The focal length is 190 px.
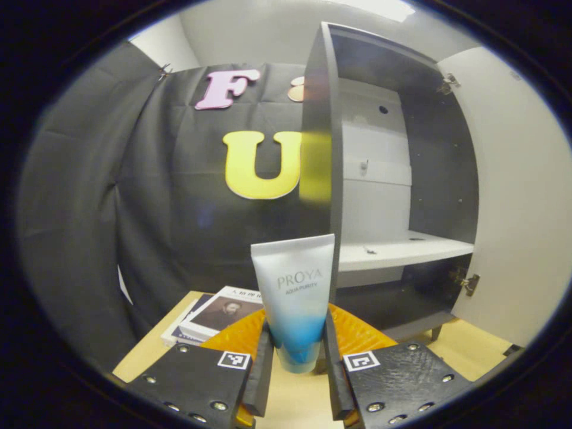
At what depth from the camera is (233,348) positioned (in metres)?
0.075

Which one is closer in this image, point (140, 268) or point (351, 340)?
point (351, 340)

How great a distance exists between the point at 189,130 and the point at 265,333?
882 millimetres

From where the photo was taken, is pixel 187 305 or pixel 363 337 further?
pixel 187 305

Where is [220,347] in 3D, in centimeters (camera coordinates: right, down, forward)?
(-3.7, 8.1, 7.4)

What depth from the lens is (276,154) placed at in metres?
0.729

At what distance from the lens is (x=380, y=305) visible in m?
0.393

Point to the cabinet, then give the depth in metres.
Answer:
(384, 196), 0.532 metres

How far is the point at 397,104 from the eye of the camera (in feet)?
1.723

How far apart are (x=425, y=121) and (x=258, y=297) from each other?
0.817 metres

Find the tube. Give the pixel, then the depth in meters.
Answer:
(294, 297), 0.092 meters

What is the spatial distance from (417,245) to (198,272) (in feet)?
2.456

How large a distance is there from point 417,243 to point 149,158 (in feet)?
3.252

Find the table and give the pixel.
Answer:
(300, 398)

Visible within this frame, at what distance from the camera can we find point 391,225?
0.540 meters

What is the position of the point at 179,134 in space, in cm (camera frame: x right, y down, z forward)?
(-48.0, -40.1, 67.7)

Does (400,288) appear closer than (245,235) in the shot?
Yes

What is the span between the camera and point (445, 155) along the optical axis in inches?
14.24

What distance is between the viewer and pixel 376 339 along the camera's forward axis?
0.074m

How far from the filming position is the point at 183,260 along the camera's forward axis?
0.671m
